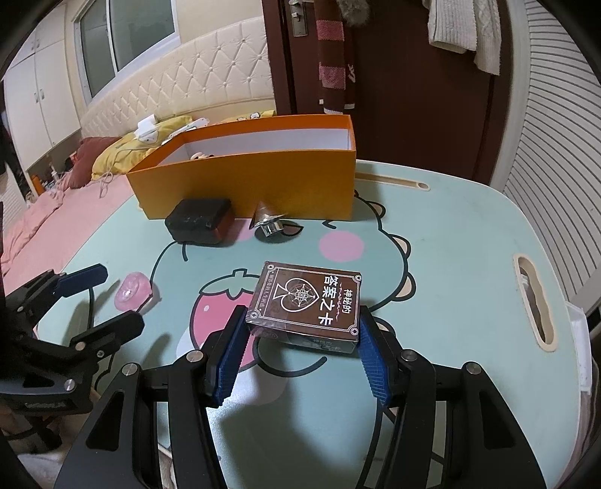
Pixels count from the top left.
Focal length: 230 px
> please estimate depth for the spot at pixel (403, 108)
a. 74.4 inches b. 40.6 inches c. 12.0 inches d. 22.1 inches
d.
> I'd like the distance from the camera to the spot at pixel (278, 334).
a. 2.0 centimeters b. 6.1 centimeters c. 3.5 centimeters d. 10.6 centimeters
d.
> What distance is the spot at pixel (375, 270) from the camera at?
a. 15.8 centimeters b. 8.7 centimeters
a.
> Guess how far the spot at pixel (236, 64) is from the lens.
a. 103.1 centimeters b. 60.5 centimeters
b.
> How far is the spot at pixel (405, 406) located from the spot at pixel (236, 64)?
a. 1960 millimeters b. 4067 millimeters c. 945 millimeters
c.
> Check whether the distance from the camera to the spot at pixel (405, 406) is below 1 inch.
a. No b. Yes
a.
